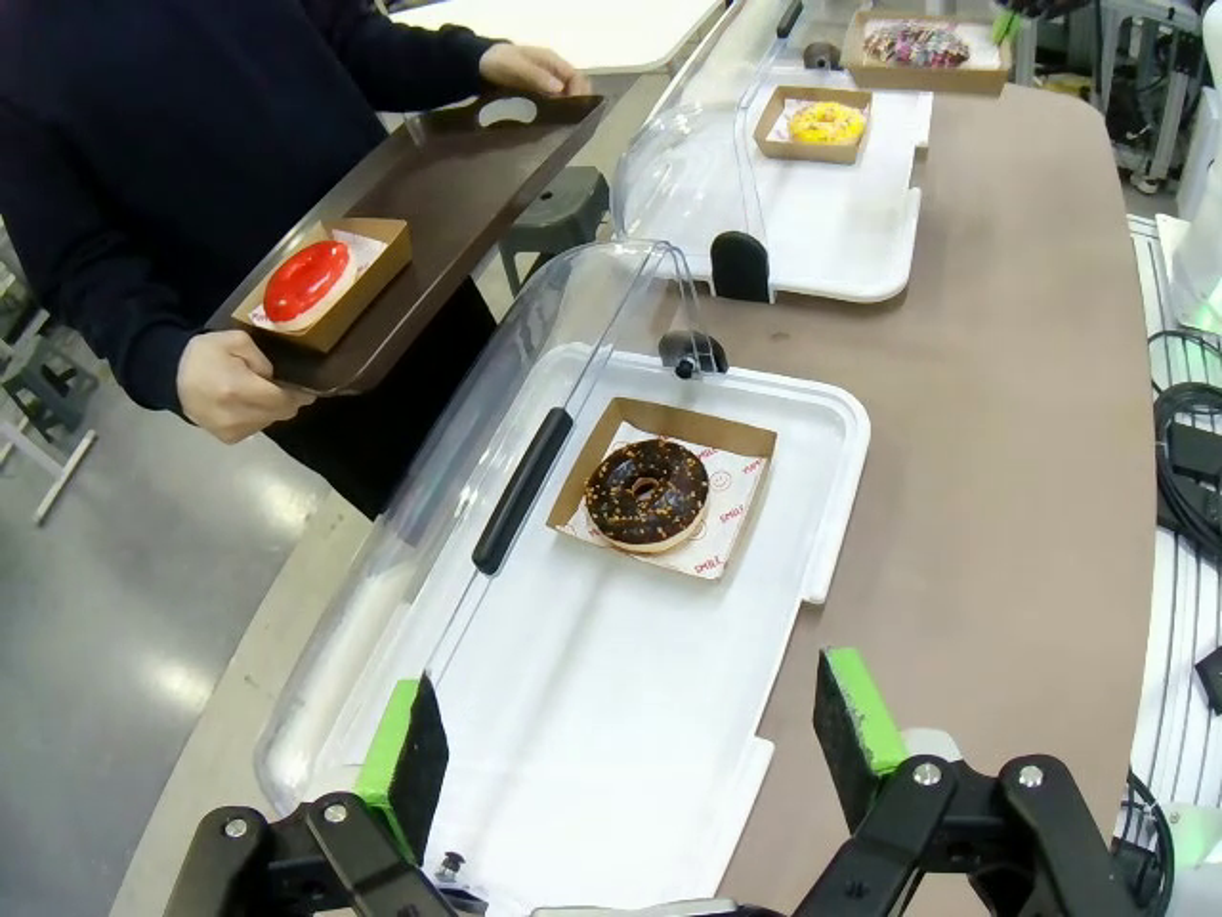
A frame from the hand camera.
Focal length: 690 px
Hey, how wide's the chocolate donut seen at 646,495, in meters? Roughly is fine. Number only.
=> 0.09
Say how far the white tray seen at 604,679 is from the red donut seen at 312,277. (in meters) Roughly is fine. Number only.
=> 0.35
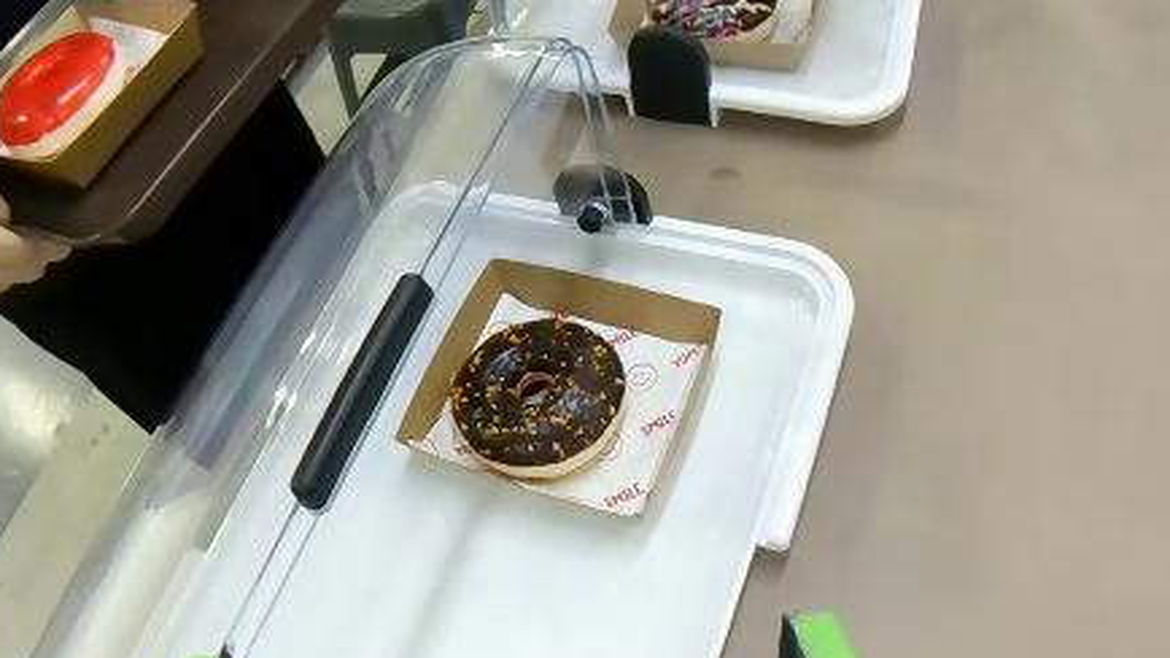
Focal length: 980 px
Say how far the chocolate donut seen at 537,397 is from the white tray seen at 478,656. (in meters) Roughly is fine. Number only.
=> 0.14
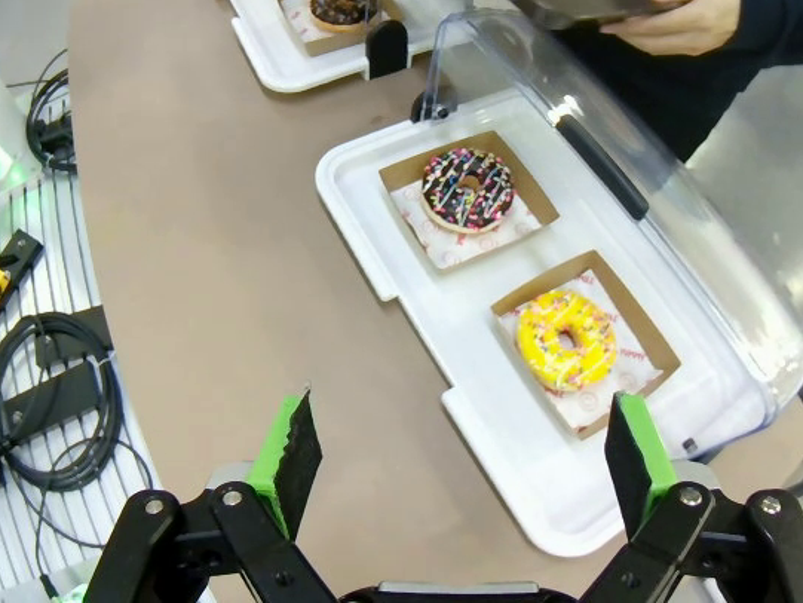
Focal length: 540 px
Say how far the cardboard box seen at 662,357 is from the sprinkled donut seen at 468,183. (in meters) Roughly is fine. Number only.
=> 0.25
